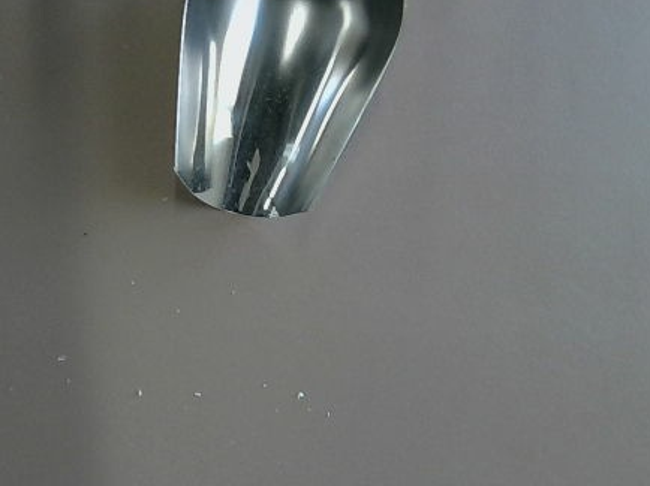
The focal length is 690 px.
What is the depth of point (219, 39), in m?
0.31
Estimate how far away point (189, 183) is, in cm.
32.6
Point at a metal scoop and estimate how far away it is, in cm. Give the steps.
Pixel: (283, 48)
Edges: (181, 23), (396, 42)
Span in the image = √((396 - 181)² + (42 - 23)²) = 216 px
True span ≈ 9.6 cm
Depth = focal length · true span / span in the image = 690 · 9.6 / 216 = 30.7 cm
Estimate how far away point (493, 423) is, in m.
0.36
